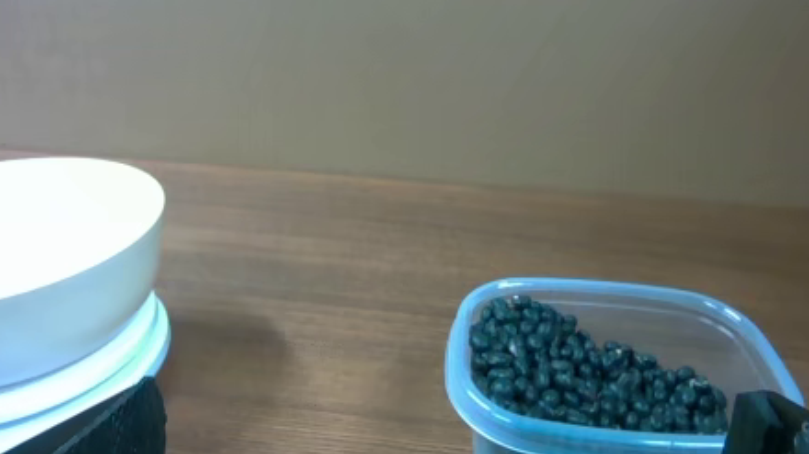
The distance from the fingertips to the white bowl located at (17, 239) is 391 mm.
